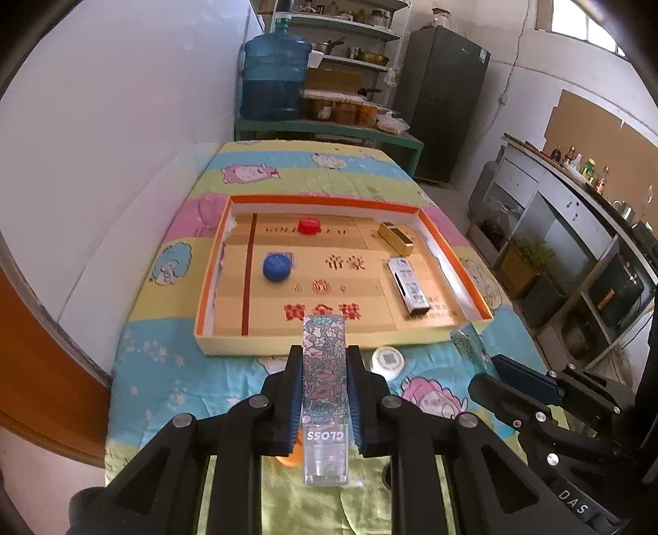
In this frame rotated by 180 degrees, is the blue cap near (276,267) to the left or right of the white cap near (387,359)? Right.
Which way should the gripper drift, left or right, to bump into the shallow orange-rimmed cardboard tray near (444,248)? Right.
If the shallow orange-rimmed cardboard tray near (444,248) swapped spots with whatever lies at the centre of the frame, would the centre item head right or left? Right.
